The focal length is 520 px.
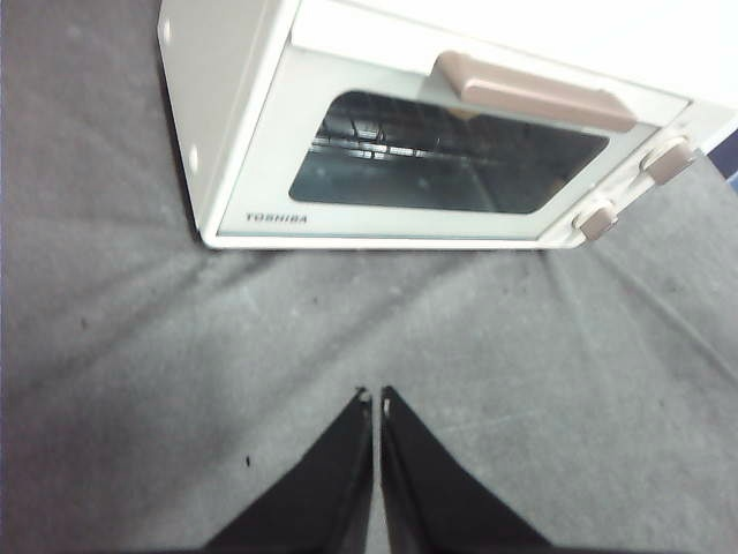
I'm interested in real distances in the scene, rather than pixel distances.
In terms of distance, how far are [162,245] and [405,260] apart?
191 mm

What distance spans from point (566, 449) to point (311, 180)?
282 millimetres

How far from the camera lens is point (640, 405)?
1.561ft

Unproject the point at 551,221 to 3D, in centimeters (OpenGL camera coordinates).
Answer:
(15.2, 5.0, -46.0)

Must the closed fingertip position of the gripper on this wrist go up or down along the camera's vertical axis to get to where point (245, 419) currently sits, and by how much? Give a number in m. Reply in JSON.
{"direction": "down", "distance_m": 0.053}

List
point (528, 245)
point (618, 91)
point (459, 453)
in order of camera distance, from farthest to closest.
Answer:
point (528, 245) > point (459, 453) > point (618, 91)

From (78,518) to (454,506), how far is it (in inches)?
9.51

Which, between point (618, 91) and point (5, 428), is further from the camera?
point (618, 91)

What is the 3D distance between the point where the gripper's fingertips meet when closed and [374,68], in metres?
0.180

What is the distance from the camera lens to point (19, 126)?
345 mm

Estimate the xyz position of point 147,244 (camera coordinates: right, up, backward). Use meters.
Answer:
(-0.149, 0.022, -0.339)

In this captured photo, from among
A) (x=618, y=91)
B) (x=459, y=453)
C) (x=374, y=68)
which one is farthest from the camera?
(x=459, y=453)

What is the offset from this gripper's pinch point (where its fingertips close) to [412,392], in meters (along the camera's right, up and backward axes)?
(0.023, -0.052, -0.245)

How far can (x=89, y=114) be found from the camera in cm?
37.6

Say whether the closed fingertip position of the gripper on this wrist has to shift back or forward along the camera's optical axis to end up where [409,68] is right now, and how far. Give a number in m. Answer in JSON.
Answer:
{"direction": "forward", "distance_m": 0.131}

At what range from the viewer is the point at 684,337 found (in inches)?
22.60

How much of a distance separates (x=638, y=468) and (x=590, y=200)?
0.733ft

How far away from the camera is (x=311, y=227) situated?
353 mm

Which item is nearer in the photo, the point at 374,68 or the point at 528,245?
the point at 374,68

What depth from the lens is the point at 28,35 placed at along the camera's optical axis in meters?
0.390

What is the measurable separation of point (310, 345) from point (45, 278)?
160 millimetres

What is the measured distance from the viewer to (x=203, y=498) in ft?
0.896

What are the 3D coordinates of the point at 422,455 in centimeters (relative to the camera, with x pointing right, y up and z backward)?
(0.7, -2.9, -8.7)

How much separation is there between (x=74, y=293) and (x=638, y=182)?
16.51 inches

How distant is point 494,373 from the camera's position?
415 millimetres

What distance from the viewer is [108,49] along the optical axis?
420mm
